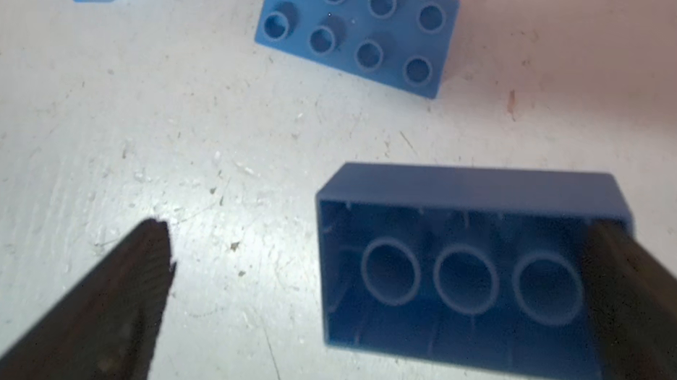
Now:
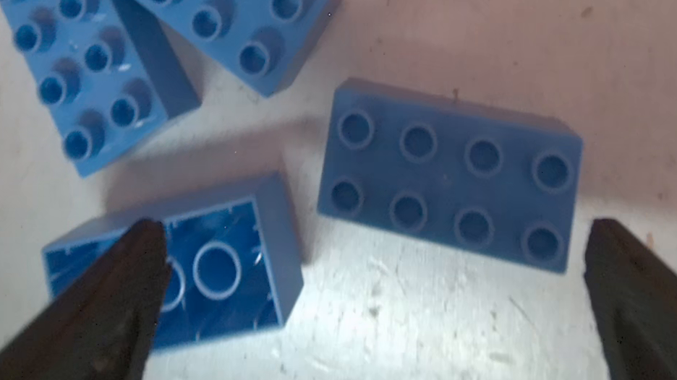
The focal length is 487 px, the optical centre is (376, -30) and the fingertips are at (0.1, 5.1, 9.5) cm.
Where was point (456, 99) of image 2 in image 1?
out of view
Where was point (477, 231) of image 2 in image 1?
[370, 59]
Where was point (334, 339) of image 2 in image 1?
[262, 154]
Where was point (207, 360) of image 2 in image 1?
[162, 164]
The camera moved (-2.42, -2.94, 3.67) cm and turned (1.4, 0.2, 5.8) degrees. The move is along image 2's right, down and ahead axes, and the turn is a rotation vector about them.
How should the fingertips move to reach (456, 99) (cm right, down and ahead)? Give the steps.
Match in image 1: out of view, so can't triangulate
Depth by eye ≈ 14.4 cm
Right of the camera ≈ 2.4 cm
Down from the camera ≈ 3.6 cm
From the fingertips = (right, down, depth) − fingertips = (2.4, 3.6, 14.4) − (0.1, 5.1, 9.5) = (2.3, -1.5, 4.9) cm
Between the fingers? no
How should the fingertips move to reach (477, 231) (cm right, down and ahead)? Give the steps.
Match in image 1: (370, 59)
Lens distortion: small
Without the rotation = (370, 59) rotated by (-1.4, -0.2, -5.8) degrees = (378, 72)
Shift in y = 72 − 231 = -159 px
Pixels from centre = 72 − (-30) = 102 px
Depth = (focal length × move down − pixels from centre × move ahead) ÷ shift = (487 × (-2.94) − 102 × 3.67) ÷ (-159) = (-1431.78 − 374.34) ÷ (-159) = -1806.12 ÷ (-159) = 11.4 cm
Right of the camera ≈ 2.4 cm
Down from the camera ≈ 5.8 cm
From the fingertips = (right, down, depth) − fingertips = (2.4, 5.8, 11.4) − (0.1, 5.1, 9.5) = (2.3, 0.7, 1.9) cm
Between the fingers? maybe
